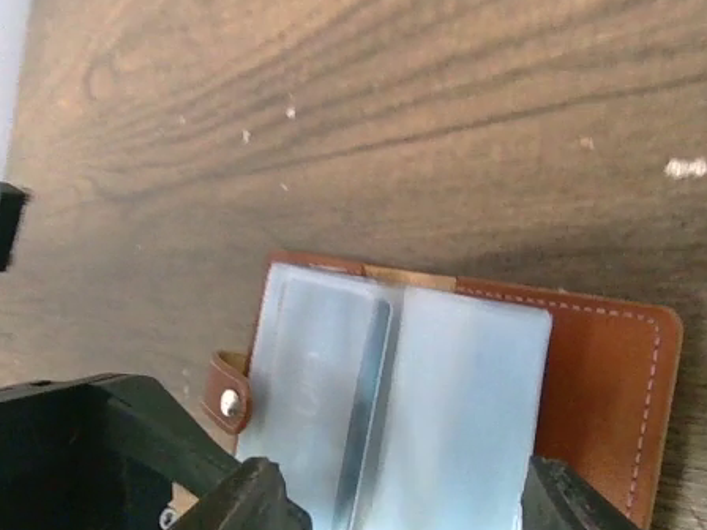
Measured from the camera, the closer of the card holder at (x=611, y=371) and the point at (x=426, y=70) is the card holder at (x=611, y=371).
